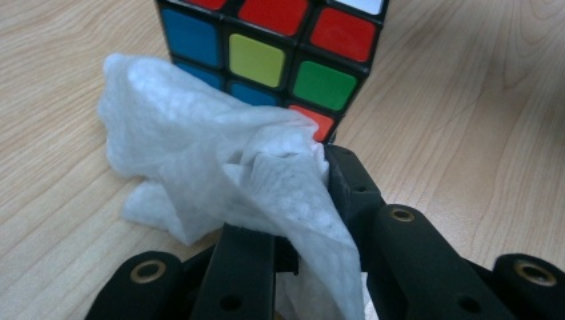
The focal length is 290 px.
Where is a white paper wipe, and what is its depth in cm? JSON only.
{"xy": [227, 156], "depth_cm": 7.8}
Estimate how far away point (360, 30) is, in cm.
6.4
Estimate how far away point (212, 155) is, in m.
0.08
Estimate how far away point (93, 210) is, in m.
0.10
